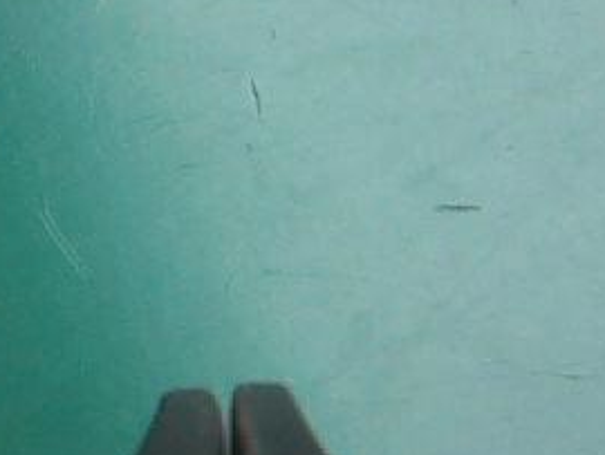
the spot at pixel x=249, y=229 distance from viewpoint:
8.9 inches
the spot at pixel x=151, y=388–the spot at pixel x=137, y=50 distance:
2.9 inches
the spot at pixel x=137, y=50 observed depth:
9.4 inches
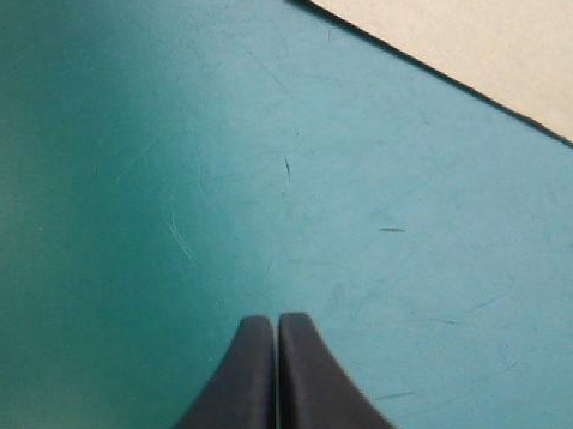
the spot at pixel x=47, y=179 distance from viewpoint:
9.3 inches
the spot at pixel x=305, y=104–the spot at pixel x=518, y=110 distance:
3.4 inches
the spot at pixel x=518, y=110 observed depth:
9.6 inches
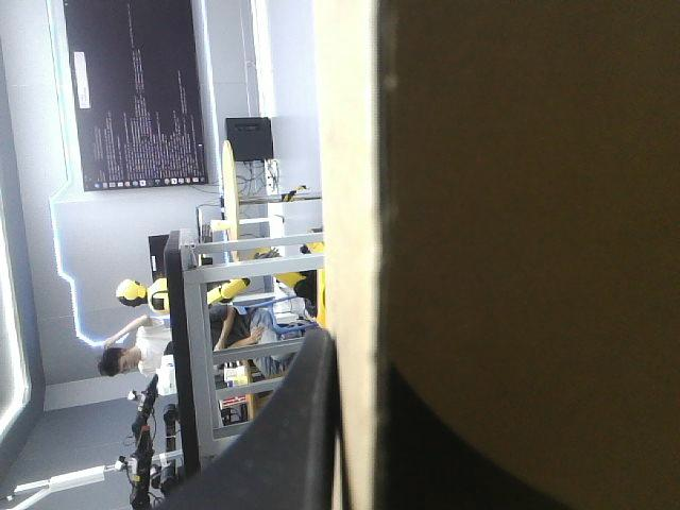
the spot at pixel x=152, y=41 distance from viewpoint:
168.4 inches
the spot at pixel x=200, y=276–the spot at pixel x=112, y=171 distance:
126.6 inches
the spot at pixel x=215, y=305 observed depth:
122.8 inches
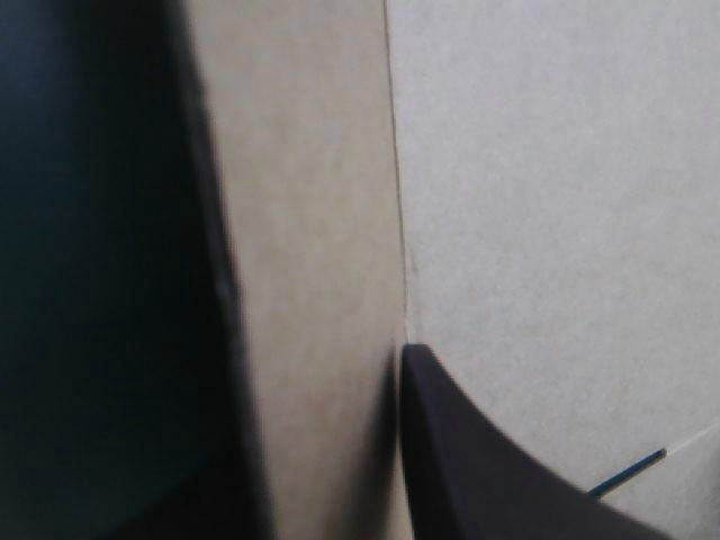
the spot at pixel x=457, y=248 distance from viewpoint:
6.3 inches
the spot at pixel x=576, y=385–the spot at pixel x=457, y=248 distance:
3.1 inches
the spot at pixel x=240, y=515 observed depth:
2.5 inches
